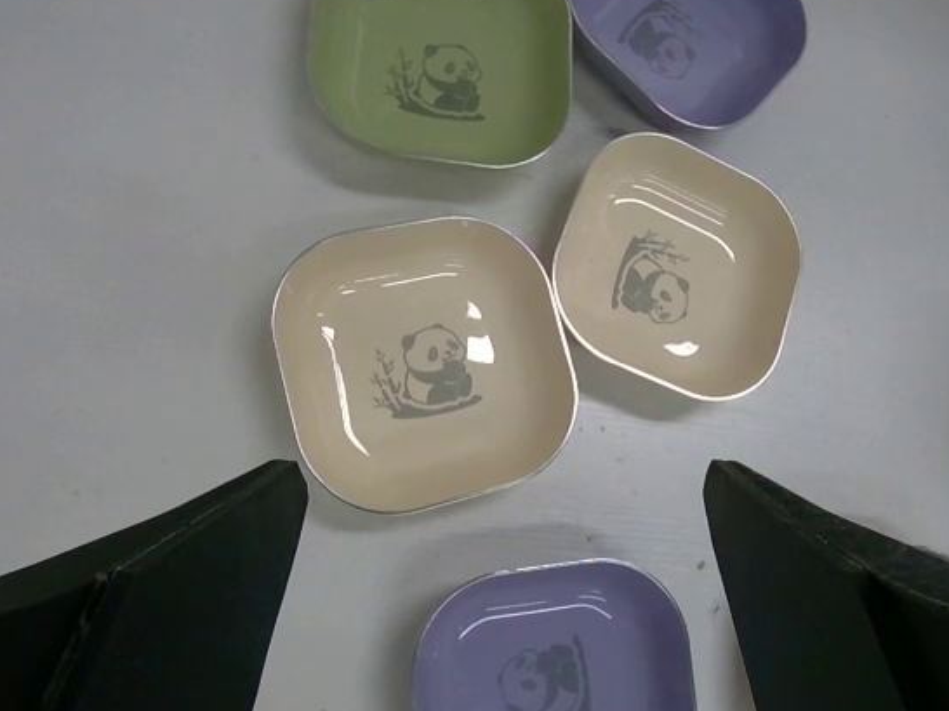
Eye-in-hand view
lateral delta fingertips to the cream plate at (423, 365)
a. left by 0.051 m b. right by 0.051 m
a

Which one's closer to the fingers, the lavender plate at (553, 685) or the green plate at (437, 61)?
a. the lavender plate b. the green plate
a

What's the remaining forward stroke to the cream plate at (423, 365)?
a. 0.167 m b. 0.280 m
a

